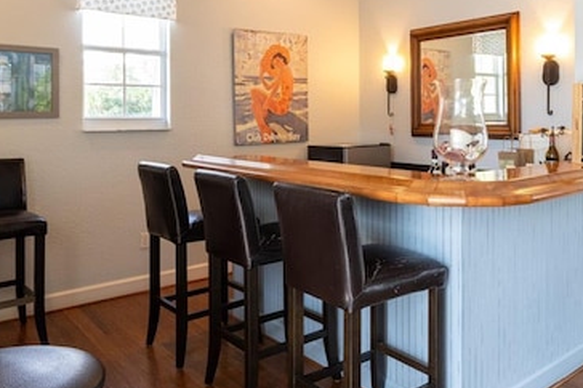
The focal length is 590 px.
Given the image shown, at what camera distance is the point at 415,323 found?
230 cm

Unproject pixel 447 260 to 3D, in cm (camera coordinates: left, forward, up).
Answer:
(-58, 216, -25)

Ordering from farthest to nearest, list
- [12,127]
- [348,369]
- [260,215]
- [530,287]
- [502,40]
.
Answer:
1. [502,40]
2. [12,127]
3. [260,215]
4. [530,287]
5. [348,369]

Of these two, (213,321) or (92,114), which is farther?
(92,114)

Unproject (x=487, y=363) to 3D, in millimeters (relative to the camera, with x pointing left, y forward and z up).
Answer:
(-775, 2246, -667)

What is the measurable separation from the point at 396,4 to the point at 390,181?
12.3 feet

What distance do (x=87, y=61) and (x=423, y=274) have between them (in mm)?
3133

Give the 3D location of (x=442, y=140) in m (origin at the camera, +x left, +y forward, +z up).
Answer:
(-0.58, 2.24, 0.20)

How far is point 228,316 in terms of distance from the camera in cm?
347

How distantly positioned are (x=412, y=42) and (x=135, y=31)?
2.35 meters

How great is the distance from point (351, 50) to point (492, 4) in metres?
1.46

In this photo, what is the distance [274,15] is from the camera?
511 centimetres

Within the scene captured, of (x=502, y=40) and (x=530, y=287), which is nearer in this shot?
(x=530, y=287)

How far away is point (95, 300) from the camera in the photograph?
4265mm

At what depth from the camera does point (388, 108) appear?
18.4 ft

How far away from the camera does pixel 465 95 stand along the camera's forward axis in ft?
7.13

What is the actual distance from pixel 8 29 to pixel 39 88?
14.9 inches

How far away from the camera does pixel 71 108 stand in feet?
13.6

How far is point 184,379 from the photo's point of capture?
287 cm

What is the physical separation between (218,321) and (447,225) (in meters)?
1.21

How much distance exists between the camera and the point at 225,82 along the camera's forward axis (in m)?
4.83

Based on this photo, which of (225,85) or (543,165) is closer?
(543,165)

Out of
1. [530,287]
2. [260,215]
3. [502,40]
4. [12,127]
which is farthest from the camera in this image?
[502,40]
